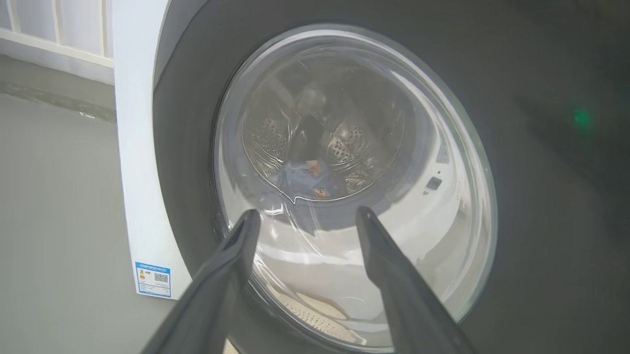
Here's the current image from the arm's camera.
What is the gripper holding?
Nothing
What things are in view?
Washing machine, round glass door, sticker, green light, gripper fingers
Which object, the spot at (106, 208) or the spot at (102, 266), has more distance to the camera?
spot at (106, 208)
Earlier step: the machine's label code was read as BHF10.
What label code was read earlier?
BHF10
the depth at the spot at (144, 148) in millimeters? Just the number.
342
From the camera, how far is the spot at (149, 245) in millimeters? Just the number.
439
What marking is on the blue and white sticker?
A square black code
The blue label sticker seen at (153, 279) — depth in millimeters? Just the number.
486
